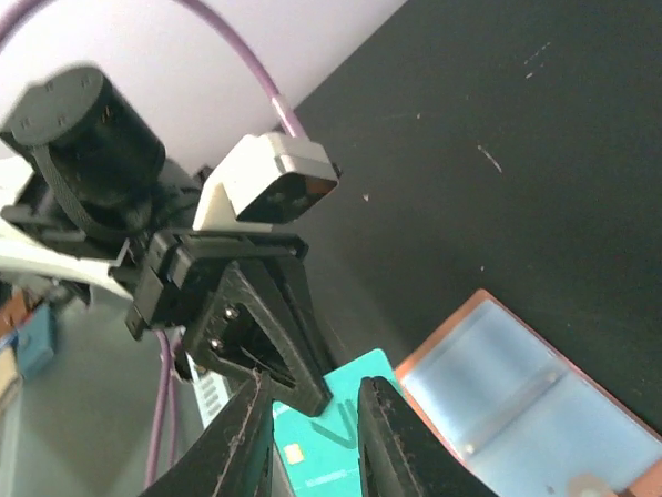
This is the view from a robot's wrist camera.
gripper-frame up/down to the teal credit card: down by 0.102 m
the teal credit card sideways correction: right by 0.004 m
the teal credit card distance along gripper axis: 0.072 m
